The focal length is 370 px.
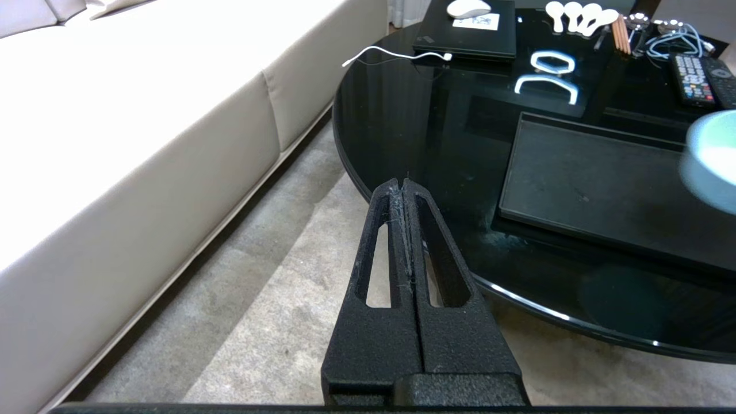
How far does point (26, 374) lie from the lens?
572mm

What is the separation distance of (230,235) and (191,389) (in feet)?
1.390

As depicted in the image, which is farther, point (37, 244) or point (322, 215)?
point (322, 215)

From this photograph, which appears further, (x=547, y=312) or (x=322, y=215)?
(x=322, y=215)

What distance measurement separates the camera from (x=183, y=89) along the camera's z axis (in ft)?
2.628

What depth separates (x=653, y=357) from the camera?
802mm

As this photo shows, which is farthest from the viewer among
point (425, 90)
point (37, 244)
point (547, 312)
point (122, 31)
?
point (122, 31)

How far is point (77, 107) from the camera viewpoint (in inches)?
29.95

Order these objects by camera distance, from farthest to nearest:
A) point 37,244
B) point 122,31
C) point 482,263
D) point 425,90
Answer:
point 122,31 → point 425,90 → point 37,244 → point 482,263

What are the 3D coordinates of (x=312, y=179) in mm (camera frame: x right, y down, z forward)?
(-181, -118, 1215)

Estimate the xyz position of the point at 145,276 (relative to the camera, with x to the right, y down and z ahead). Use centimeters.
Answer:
(-44.3, 12.0, 74.1)

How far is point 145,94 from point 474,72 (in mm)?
698

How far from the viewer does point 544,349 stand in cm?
82.3

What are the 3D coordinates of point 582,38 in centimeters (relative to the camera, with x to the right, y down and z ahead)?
(51.9, -43.0, 89.6)

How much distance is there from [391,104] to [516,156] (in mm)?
247

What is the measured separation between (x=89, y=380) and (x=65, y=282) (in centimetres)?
34.5

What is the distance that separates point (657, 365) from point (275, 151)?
1.055 m

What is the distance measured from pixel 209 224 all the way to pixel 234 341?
27.7 cm

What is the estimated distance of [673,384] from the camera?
76.7 cm

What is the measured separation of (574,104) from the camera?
689 millimetres

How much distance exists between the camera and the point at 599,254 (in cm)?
44.9

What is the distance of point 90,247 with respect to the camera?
1.985 feet
